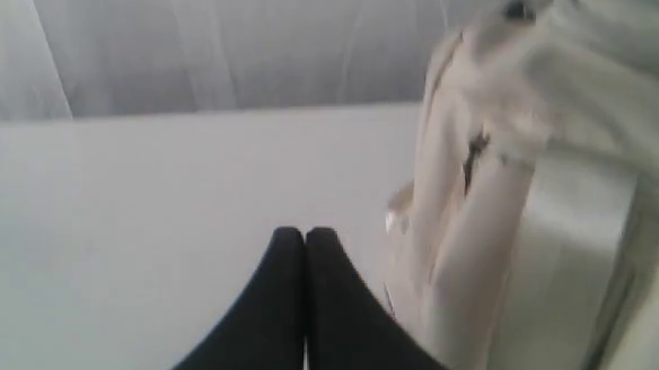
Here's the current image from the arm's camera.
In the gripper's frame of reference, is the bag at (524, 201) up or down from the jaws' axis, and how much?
down 1.9 inches
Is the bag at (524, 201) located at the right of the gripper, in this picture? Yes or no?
yes
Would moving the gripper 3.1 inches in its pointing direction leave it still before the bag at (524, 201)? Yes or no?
yes
